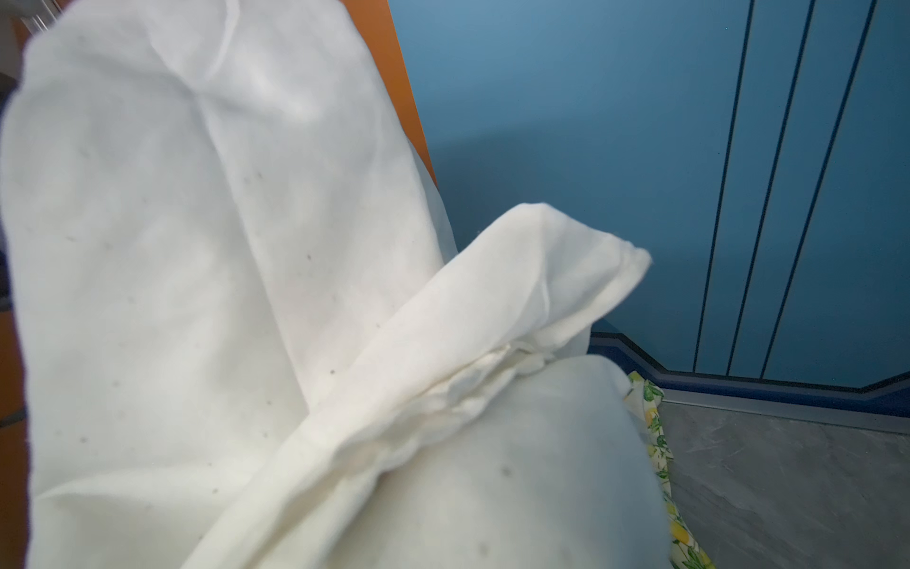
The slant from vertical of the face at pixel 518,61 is 1°.
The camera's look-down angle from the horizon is 31°.
